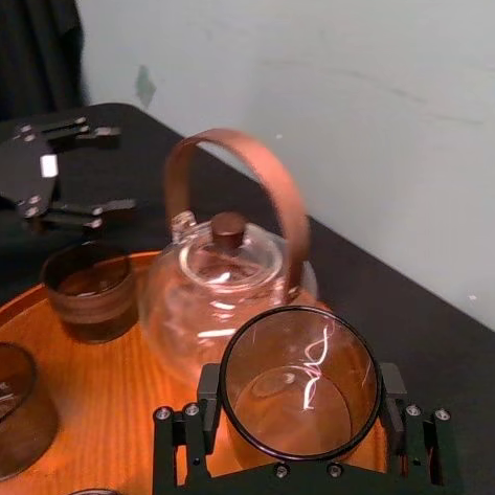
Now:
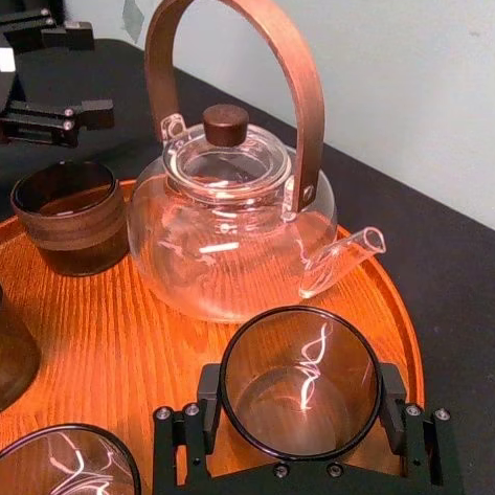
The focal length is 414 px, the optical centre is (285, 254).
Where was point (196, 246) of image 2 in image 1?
[198, 330]
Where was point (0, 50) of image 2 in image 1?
[44, 158]
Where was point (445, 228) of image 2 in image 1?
[414, 305]
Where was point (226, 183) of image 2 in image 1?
[226, 279]
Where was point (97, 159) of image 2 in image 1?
[109, 227]
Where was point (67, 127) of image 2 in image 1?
[95, 224]
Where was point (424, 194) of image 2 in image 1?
[398, 271]
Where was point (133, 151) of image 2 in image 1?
[141, 220]
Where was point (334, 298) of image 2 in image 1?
hidden
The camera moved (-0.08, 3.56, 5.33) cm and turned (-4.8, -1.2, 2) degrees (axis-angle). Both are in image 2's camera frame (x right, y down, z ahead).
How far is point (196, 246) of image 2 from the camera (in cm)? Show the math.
Match in image 1: (198, 330)
Lens distortion: small
With the camera's turn undone = (198, 330) rotated by (4.8, 1.2, -2) degrees = (210, 297)
Parallax in y = 297 - 246 = 51 px
Pixels from centre = 297 - 254 = 43 px
Depth = (focal length * move down - pixels from centre * move ahead) / parallax = (414 * 3.56 - 43 * 5.33) / 51 = (1473.84 - 229.19) / 51 = 1244.65 / 51 = 24.4 cm
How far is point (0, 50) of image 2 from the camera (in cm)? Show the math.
Match in image 1: (44, 158)
Lens distortion: small
With the camera's turn undone = (44, 158) rotated by (4.8, 1.2, -2) degrees = (46, 131)
Parallax in y = 131 - 50 = 81 px
Pixels from centre = 131 - 254 = -123 px
Depth = (focal length * move down - pixels from centre * move ahead) / parallax = (414 * 3.56 - (-123) * 5.33) / 81 = (1473.84 - (-655.59)) / 81 = 2129.43 / 81 = 26.3 cm
